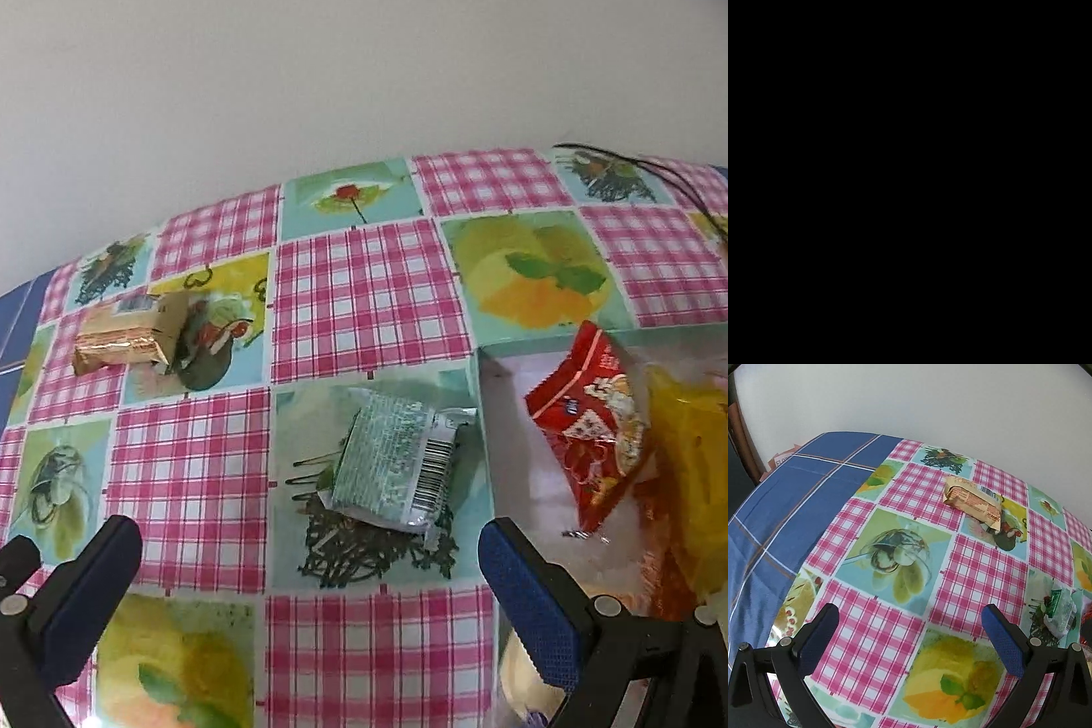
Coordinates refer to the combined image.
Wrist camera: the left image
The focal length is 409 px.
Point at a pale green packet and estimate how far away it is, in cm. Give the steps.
Location: (396, 463)
Edge pixels: (371, 525), (416, 401)
Span in the image = √((416 − 371)² + (525 − 401)²) = 132 px
Physical span ≈ 6.2 cm
Distance = focal length × physical span ÷ span in the image = 409 × 6.2 ÷ 132 = 19.2 cm
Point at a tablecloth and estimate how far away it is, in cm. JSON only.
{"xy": [365, 303], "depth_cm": 25.3}
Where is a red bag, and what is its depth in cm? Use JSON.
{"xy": [591, 423], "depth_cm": 14.2}
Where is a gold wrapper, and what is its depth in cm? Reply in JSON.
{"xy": [131, 337], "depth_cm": 26.0}
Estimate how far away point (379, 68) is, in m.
0.250
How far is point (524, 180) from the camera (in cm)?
26.5
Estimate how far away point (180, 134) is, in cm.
30.6
